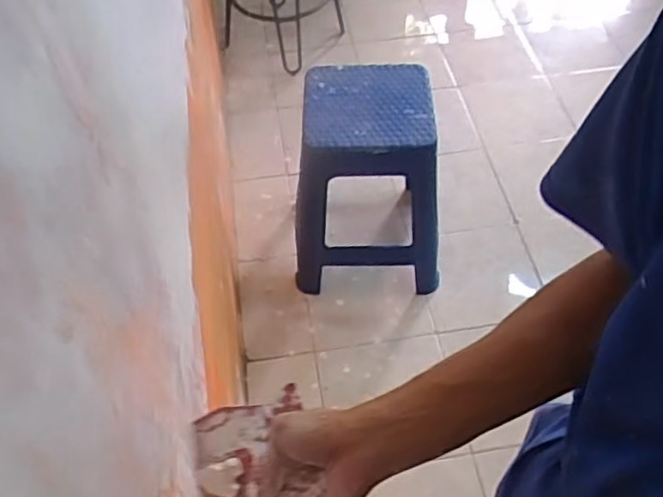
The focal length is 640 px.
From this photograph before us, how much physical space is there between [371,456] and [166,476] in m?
0.179

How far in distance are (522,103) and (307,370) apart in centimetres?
122.0

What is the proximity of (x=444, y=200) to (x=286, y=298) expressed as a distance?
57.0cm

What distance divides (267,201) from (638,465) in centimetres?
154.7

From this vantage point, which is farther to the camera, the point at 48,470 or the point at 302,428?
the point at 302,428

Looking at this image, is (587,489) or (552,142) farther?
(552,142)

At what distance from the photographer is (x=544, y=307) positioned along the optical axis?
0.465 metres

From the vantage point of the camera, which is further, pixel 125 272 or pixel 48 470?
pixel 125 272

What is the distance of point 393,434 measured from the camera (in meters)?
0.447

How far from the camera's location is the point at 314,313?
1598 mm

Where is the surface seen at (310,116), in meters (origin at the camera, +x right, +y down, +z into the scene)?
(-0.044, -0.280, 1.368)

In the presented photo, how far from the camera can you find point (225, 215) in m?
1.553

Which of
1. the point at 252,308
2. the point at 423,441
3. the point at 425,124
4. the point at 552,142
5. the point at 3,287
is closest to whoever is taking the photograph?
the point at 3,287

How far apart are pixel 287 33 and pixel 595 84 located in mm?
1090

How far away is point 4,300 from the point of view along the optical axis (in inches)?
10.74

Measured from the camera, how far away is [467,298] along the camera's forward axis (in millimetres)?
1636

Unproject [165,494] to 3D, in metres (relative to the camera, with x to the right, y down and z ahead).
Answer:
(-0.133, 0.197, 0.515)

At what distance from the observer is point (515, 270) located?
1.708m

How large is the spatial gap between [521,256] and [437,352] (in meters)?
0.390

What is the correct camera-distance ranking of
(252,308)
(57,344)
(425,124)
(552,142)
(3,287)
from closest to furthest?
(3,287) < (57,344) < (425,124) < (252,308) < (552,142)

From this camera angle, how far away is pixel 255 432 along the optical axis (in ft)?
1.720

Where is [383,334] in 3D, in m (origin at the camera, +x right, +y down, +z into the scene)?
(0.128, 0.211, 1.571)

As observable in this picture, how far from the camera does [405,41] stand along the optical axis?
7.952 ft
